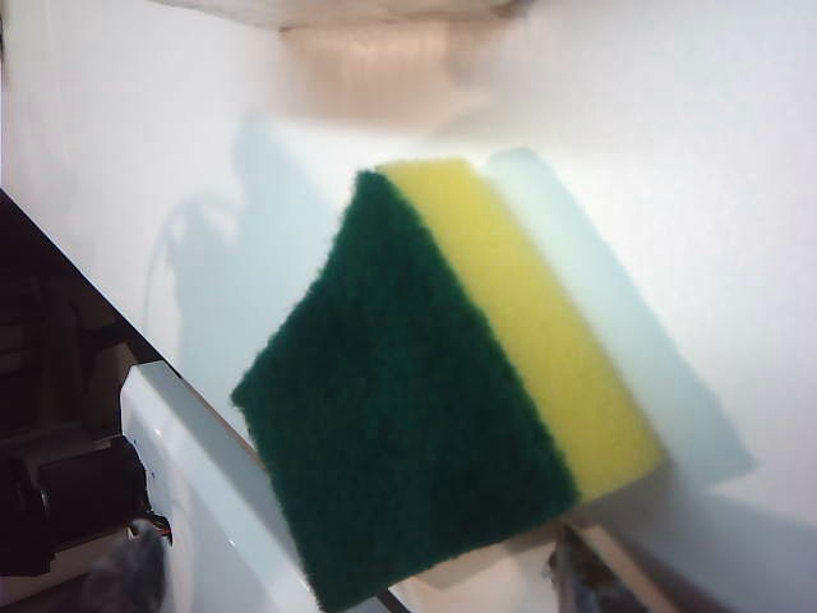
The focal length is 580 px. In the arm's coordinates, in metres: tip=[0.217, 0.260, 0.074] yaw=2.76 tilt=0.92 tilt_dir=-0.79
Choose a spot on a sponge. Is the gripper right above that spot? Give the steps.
Sponge: at (423, 397)
Going straight down, the gripper lands at: (458, 488)
Offset right in the image: about -0.009 m
Offset up in the image: about 0.016 m
Image right, in the arm's axes = (cos(yaw), sin(yaw)) = (cos(2.76), sin(2.76)) = (-0.928, 0.372)
Image up, in the arm's axes = (-sin(yaw), cos(yaw)) = (-0.372, -0.928)
Move = offset right * image right + offset up * image up = -0.009 * (-0.928, 0.372) + 0.016 * (-0.372, -0.928) = (0.002, -0.018) m
Goal = tip + move = (0.217, 0.260) + (0.002, -0.018) = (0.219, 0.242) m
Length of the move = sqrt(0.002^2 + (-0.018)^2) = 0.018 m
Lined up (within 0.02 m)? 0.018 < 0.02, so yes
